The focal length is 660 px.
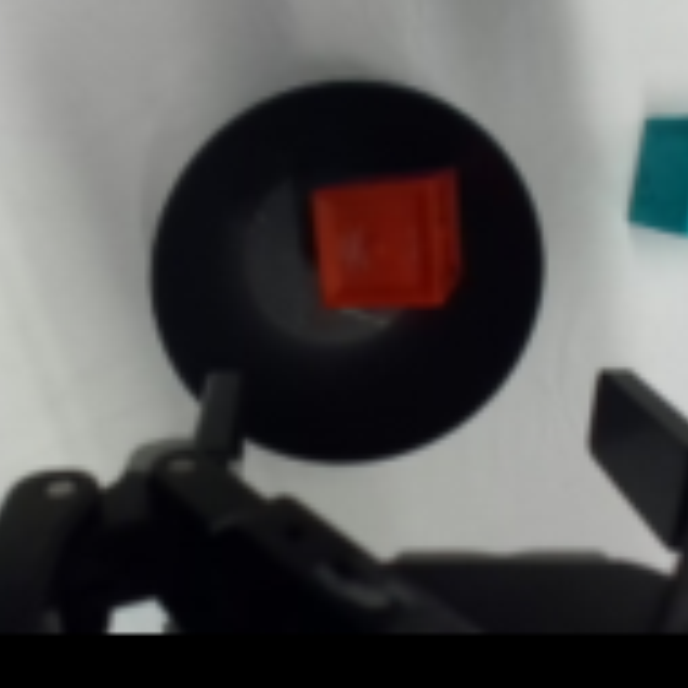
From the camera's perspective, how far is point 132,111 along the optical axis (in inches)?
12.31

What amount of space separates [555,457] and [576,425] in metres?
0.023

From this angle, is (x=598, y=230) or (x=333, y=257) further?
(x=598, y=230)

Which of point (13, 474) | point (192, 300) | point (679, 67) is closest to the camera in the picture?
point (192, 300)

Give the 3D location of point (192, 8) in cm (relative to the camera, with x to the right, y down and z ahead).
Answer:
(-7.3, -16.2, 30.1)

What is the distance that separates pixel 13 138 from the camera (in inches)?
12.25

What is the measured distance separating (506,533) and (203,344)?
219mm

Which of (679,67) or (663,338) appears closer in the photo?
(679,67)

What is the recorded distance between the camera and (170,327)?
0.287m

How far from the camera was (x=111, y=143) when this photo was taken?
316 millimetres

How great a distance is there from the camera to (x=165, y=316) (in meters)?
0.284

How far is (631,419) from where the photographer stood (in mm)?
141

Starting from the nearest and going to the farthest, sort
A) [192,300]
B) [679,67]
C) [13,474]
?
[192,300]
[679,67]
[13,474]

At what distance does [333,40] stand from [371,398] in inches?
7.04

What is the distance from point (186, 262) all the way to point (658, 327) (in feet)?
0.844

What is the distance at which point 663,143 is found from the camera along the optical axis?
1.055ft

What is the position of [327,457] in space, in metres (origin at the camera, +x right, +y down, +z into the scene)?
(-0.008, 0.053, 0.311)

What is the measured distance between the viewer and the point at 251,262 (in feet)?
1.100

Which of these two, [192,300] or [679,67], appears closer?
[192,300]

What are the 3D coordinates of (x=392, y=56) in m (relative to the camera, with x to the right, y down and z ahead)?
(0.024, -0.142, 0.317)

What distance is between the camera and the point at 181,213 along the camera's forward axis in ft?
0.905

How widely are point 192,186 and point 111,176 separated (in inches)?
2.95

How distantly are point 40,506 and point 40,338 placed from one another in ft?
0.897
